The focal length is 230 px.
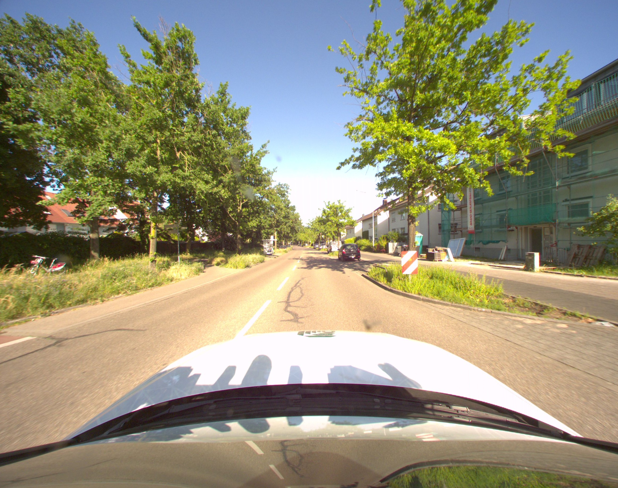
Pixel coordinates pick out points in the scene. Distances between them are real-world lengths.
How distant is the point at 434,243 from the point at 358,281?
22.5 meters

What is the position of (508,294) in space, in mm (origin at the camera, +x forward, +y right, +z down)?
(5984, 5051, 1322)

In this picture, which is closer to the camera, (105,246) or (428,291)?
(428,291)

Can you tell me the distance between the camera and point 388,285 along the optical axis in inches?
304

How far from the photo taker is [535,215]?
13.7 m

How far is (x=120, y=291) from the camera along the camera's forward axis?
803 centimetres

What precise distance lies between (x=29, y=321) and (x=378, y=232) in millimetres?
46765

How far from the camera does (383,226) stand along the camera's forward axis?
47.5m

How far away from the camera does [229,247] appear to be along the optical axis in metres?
45.7

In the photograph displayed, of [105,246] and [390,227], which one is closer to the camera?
[105,246]

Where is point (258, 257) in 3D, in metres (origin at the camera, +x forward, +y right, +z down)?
(20.92, -4.93, 1.34)

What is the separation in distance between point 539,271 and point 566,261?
157 inches

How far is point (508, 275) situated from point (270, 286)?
911cm

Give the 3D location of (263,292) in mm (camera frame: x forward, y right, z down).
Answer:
(7401, -1589, 1571)

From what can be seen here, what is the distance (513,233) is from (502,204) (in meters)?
2.37

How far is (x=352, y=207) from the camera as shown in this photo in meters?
29.9

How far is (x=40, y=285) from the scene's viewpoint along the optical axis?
6.05 m

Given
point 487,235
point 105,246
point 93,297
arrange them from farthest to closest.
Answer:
point 105,246, point 487,235, point 93,297

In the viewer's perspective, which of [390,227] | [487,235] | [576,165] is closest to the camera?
[576,165]

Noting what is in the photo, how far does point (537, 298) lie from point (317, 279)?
6.76 metres

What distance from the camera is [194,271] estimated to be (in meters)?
12.6

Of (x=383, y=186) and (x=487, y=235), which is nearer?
(x=383, y=186)

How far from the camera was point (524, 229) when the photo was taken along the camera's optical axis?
51.1ft
